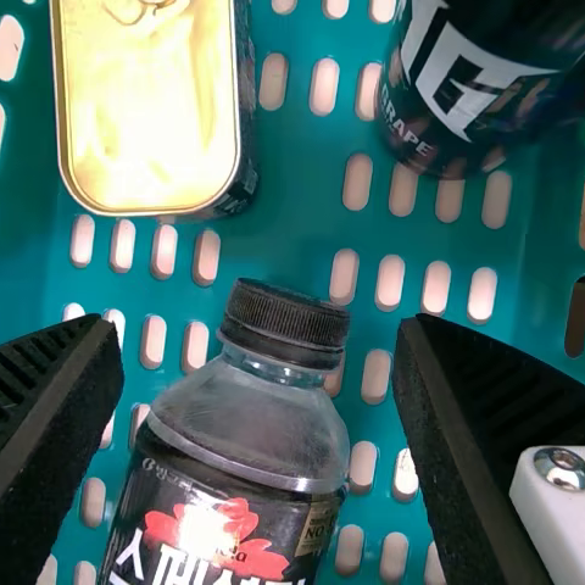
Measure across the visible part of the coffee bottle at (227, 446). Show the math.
Physical size ≈ 6.0 cm
Edge pixels: (143, 423), (346, 479)
Size in the image = √((346 - 143)² + (479 - 423)²) = 211 px
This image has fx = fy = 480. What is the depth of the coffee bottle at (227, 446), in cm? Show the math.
Distance = focal length · physical size / size in the image = 480 · 6.0 / 211 = 13.6 cm
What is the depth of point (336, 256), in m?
0.19
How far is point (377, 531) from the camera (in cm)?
19.1
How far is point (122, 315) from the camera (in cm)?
19.8
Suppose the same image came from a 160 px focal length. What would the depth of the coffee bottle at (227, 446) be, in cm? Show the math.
Distance = focal length · physical size / size in the image = 160 · 6.0 / 211 = 4.5 cm
